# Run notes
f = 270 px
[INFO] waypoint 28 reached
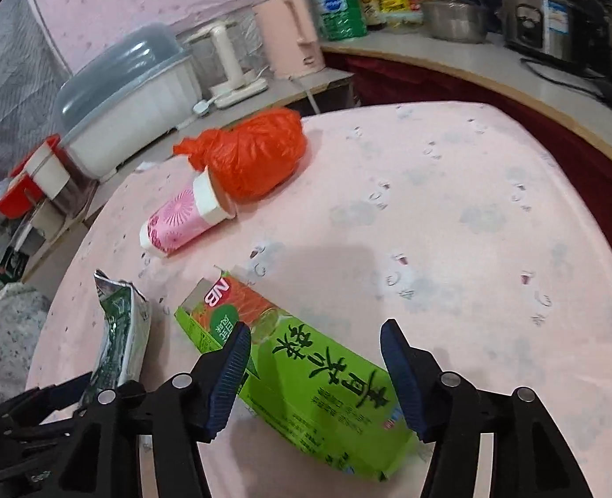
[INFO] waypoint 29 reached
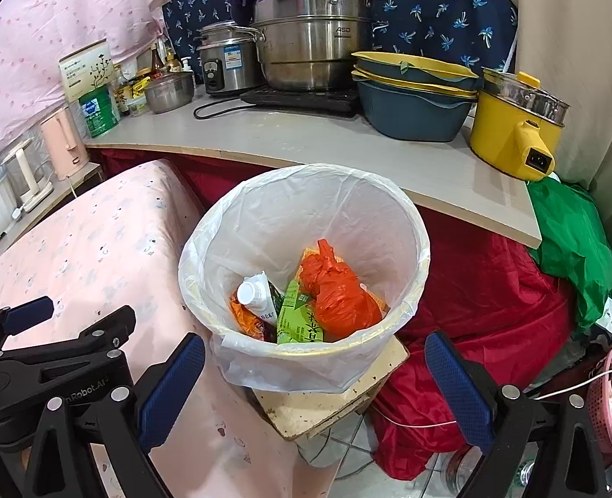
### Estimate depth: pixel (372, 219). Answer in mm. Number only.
348

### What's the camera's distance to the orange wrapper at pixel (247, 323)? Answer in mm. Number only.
319

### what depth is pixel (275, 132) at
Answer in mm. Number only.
461

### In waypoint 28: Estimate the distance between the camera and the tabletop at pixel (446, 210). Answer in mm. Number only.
183

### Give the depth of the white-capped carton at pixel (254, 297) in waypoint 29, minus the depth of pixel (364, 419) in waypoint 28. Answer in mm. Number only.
203

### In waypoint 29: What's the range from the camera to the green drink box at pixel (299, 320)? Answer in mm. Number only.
317

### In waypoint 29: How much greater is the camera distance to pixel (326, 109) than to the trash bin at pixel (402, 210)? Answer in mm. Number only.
221

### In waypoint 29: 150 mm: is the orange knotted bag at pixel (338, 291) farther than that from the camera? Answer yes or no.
Yes.

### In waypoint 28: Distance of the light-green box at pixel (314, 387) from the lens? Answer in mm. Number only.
114

